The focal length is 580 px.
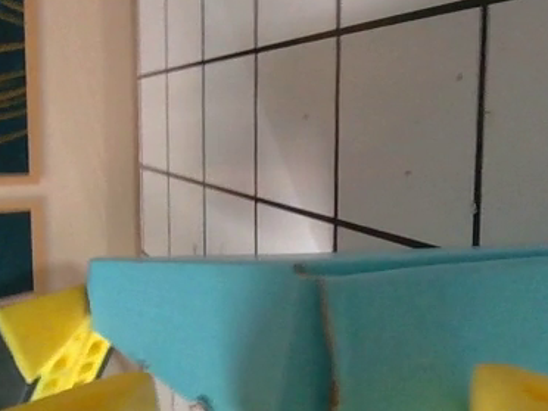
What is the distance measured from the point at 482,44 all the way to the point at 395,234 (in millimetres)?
95

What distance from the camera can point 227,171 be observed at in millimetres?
444

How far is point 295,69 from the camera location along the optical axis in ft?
1.127

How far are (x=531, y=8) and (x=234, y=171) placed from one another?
26.9cm

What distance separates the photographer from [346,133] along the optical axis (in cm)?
29.9

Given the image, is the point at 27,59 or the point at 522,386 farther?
the point at 27,59

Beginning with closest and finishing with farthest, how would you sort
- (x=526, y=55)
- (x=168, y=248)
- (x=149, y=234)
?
(x=526, y=55) < (x=168, y=248) < (x=149, y=234)

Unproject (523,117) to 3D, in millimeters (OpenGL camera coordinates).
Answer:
(88, 31, -201)

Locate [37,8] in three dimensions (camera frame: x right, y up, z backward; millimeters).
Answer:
(-281, 235, -690)

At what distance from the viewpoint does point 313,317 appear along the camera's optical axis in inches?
3.46

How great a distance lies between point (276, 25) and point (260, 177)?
100mm

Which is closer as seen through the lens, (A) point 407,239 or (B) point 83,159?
(A) point 407,239

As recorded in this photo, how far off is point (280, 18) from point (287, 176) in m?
0.097

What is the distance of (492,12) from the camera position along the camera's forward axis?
0.687ft

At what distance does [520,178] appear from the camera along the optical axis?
8.05 inches

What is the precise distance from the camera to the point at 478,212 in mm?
224

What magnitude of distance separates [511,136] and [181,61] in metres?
0.373

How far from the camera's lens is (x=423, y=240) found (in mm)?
253

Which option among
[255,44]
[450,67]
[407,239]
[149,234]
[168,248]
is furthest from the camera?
[149,234]

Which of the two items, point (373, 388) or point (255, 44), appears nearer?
point (373, 388)

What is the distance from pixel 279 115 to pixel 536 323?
10.82 inches

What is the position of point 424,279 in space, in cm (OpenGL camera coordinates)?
(2.5, -1.2, -9.4)

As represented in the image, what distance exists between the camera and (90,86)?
728 millimetres
